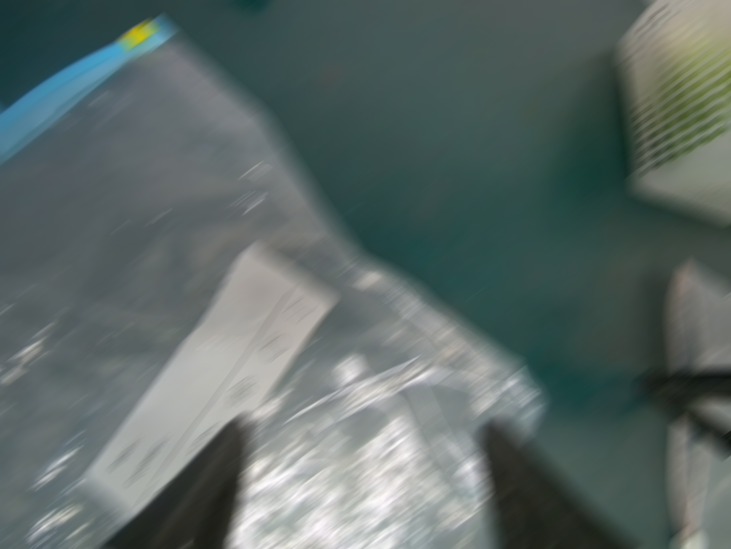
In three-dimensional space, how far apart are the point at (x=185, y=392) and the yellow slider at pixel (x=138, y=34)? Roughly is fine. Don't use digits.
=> twenty centimetres
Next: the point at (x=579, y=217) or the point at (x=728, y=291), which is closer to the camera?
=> the point at (x=579, y=217)
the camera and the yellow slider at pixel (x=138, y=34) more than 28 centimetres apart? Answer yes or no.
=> no
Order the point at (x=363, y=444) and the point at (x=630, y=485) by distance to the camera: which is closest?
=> the point at (x=363, y=444)
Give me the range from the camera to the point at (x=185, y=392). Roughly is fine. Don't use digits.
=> seventeen centimetres
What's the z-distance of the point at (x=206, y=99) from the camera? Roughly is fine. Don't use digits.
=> nineteen centimetres
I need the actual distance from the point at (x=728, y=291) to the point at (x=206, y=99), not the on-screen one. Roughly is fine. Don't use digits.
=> fifty-five centimetres
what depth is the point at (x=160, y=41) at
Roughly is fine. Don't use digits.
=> eighteen centimetres
